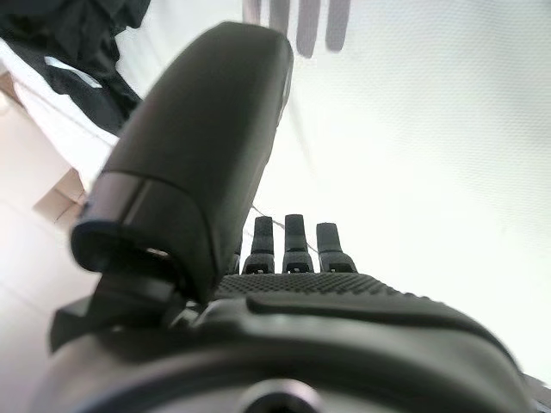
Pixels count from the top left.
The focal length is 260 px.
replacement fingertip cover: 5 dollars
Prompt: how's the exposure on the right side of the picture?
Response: very bright and washed out

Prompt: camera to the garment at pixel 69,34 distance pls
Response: I'd say 0.339m.

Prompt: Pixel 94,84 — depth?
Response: 0.415m.

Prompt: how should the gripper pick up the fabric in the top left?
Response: pinch a raised fold of it and lift gently so it doesn't snag.

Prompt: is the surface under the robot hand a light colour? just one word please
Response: yes

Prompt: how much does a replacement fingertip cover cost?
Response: it costs 5 dollars.

